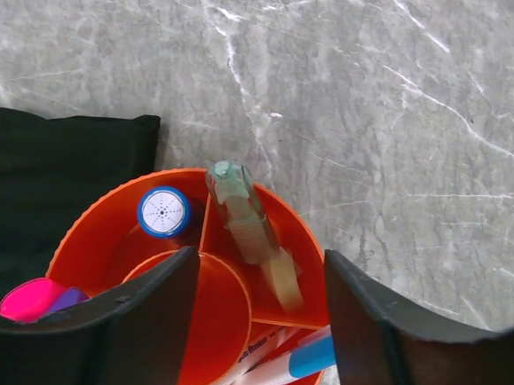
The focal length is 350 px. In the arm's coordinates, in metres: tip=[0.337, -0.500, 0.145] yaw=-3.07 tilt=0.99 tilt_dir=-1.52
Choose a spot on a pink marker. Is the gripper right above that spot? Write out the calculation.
Pink marker: pixel (26, 303)
Going straight down, the gripper lands at: (262, 255)
Gap right in the image ≈ -0.101 m
Gap up in the image ≈ -0.022 m
Image right, in the arm's axes = (cos(yaw), sin(yaw)) = (cos(-3.07), sin(-3.07)) = (-0.997, -0.072)
Image up, in the arm's axes = (-sin(yaw), cos(yaw)) = (0.072, -0.997)
Move = gap right × image right + gap up × image up = -0.101 × (-0.997, -0.072) + (-0.022) × (0.072, -0.997) = (0.099, 0.029) m
New position = tip + move = (0.337, -0.500) + (0.099, 0.029) = (0.436, -0.471) m
Length of the move = √(0.099² + 0.029²) = 0.103 m
Lined up (within 0.02 m)? 0.103 ≥ 0.02, so no
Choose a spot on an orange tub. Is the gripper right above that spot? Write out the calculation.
Orange tub: pixel (105, 250)
Going straight down, the gripper lands at: (262, 255)
Gap right in the image ≈ -0.095 m
Gap up in the image ≈ 0.001 m
Image right, in the arm's axes = (cos(yaw), sin(yaw)) = (cos(-3.07), sin(-3.07)) = (-0.997, -0.072)
Image up, in the arm's axes = (-sin(yaw), cos(yaw)) = (0.072, -0.997)
Move = gap right × image right + gap up × image up = -0.095 × (-0.997, -0.072) + 0.001 × (0.072, -0.997) = (0.095, 0.006) m
New position = tip + move = (0.337, -0.500) + (0.095, 0.006) = (0.432, -0.494) m
Length of the move = √(0.095² + 0.006²) = 0.095 m
Lined up (within 0.02 m)? 0.095 ≥ 0.02, so no
